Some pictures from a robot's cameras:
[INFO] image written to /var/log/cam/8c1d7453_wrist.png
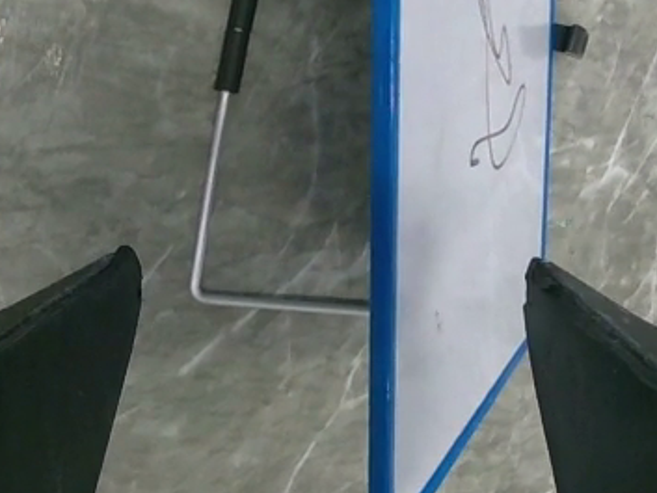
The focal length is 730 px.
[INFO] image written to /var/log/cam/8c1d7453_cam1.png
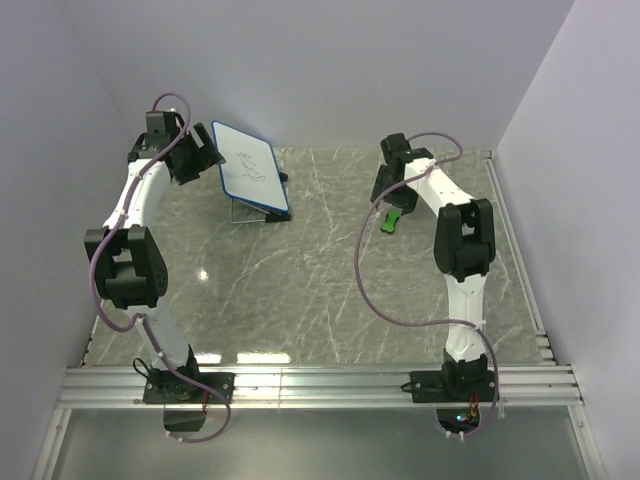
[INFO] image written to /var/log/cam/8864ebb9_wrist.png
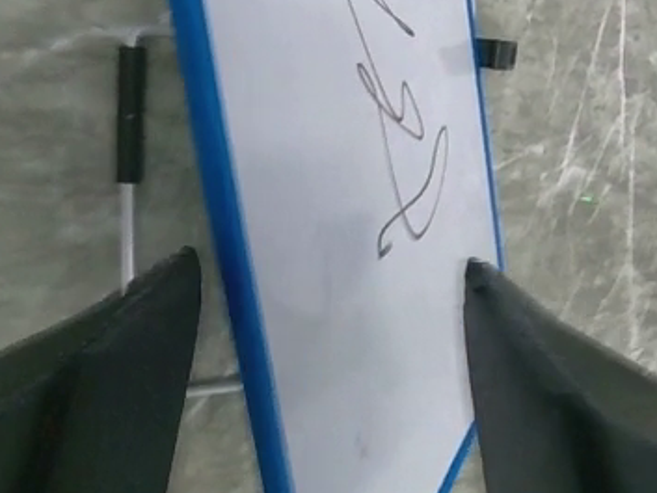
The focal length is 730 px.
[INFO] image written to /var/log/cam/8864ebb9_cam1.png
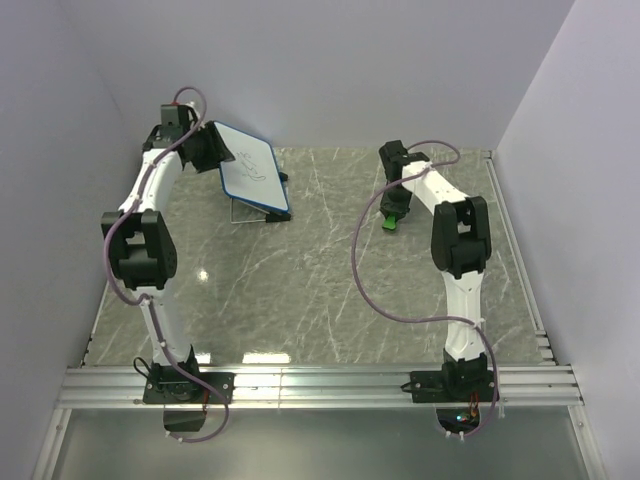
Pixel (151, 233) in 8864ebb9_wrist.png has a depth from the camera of 298 millimeters.
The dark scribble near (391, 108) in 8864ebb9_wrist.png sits 226 millimeters from the camera.
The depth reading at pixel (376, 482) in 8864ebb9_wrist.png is 203 millimeters.
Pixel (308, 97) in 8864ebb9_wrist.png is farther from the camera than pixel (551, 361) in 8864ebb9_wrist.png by 86 millimeters.
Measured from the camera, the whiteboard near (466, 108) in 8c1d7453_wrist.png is 219 millimeters away.
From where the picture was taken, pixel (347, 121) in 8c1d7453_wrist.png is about 333 millimeters away.
